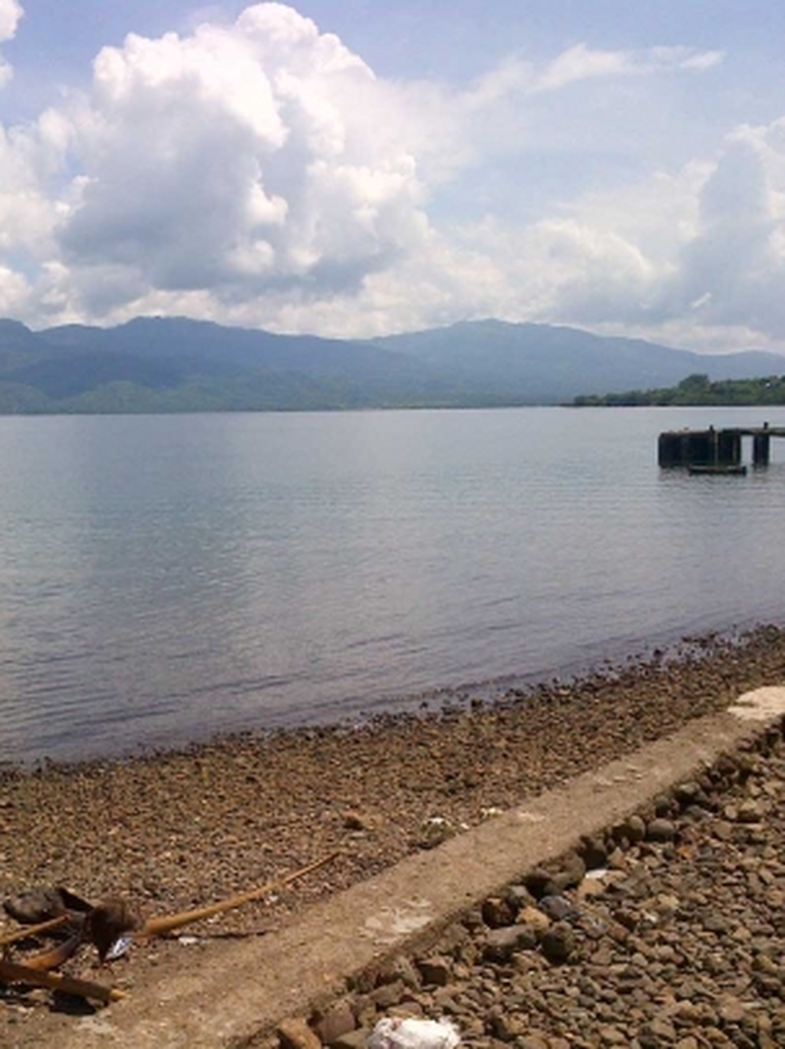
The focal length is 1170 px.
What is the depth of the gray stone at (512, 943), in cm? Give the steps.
Endpoints: (483, 949), (536, 936)
True span ≈ 39.7 cm
Apparent span = √((536 - 483)² + (949 - 936)²) = 55 px
Depth = focal length · true span / apparent span = 1170 · 39.7 / 55 = 844.5 cm
